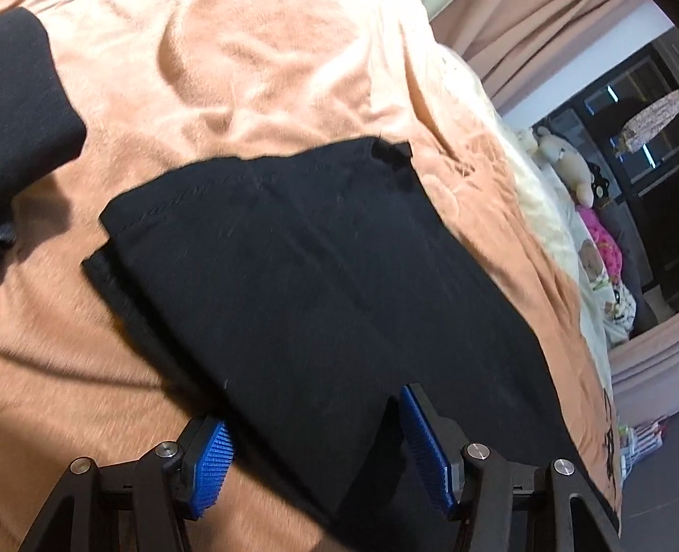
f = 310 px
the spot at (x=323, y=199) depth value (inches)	6.3
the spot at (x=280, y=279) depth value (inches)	4.5
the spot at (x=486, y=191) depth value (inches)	16.3
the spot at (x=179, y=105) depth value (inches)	5.7
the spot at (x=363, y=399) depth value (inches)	4.4
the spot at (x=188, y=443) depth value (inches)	2.7
